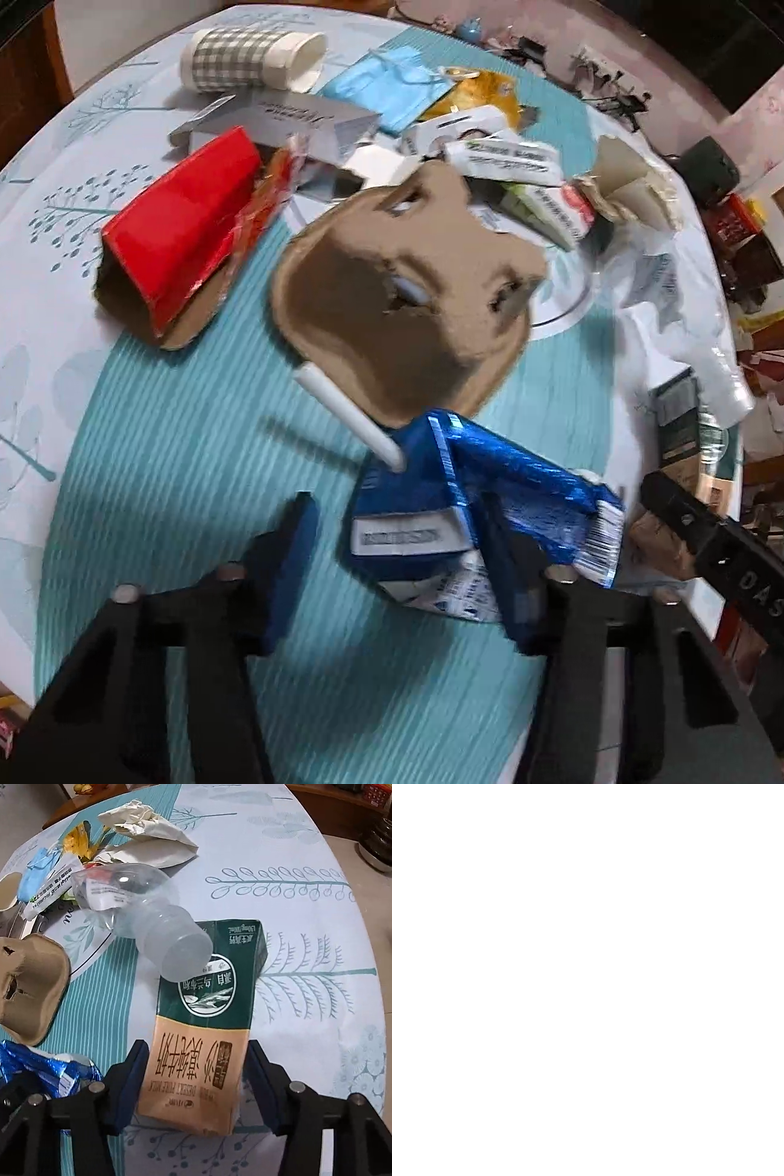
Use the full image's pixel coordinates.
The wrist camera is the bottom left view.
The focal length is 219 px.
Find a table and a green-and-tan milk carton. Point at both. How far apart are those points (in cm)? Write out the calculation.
Table: at (320, 859), depth ≈ 15.9 cm
Green-and-tan milk carton: at (206, 1022), depth ≈ 10.2 cm
Offset in the image plane ≈ 18.2 cm
Depth offset = 15.9 - 10.2 = 5.7 cm
Distance = √(offset in the image plane² + depth offset²) = √(18.2² + 5.7²) = 19.1 cm
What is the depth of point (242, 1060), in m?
0.095
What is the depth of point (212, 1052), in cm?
9.8
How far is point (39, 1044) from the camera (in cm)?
14.9
